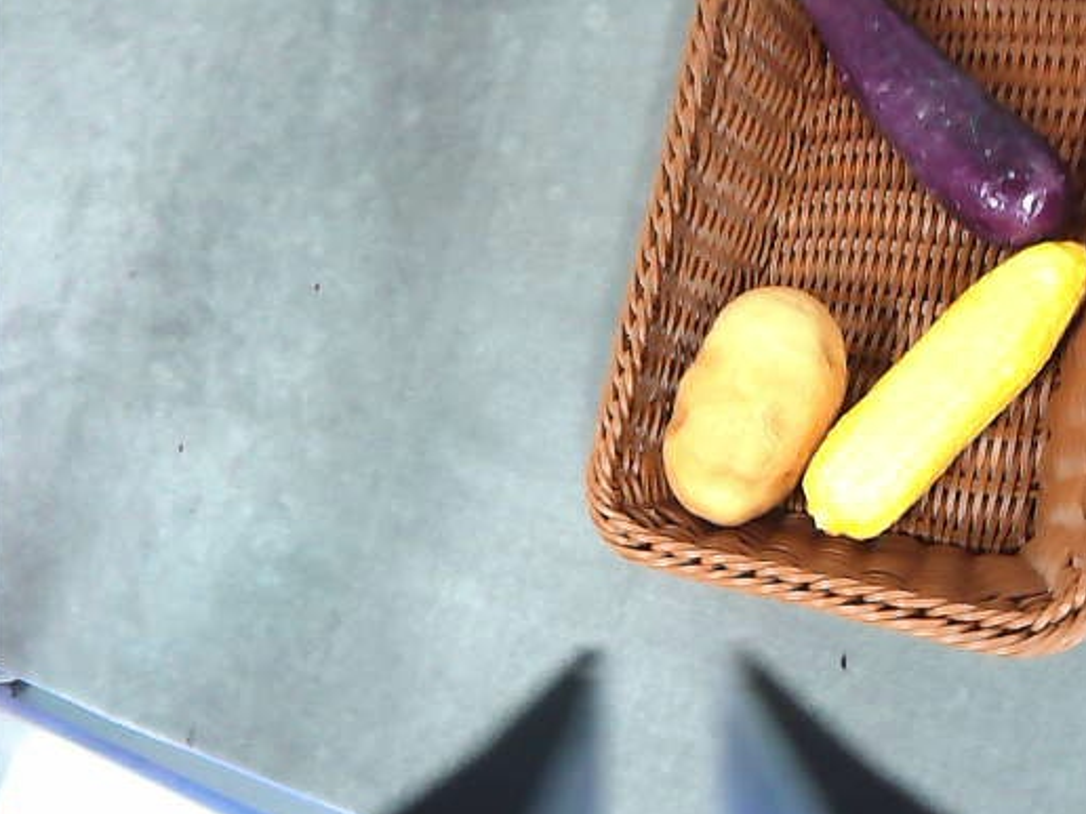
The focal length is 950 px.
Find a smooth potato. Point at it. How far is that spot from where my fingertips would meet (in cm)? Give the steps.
Where the fingertips would meet: at (676, 665), depth ≈ 13.4 cm
Smooth potato: at (767, 381), depth ≈ 34.0 cm
Forward = object depth - fingertip depth = 34.0 - 13.4 = 20.6 cm
Right of the fingertips ≈ 3.2 cm
Down from the fingertips ≈ -6.2 cm
Straight-line distance = √(forward² + right² + down²) = √(20.6² + 3.2² + (-6.2)²) = 21.7 cm
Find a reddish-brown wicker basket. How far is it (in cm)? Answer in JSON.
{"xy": [779, 186], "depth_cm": 40.9}
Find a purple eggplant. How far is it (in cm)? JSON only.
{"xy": [990, 169], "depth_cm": 33.8}
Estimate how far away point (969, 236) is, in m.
0.377
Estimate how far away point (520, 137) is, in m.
0.478
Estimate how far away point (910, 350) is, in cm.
38.0
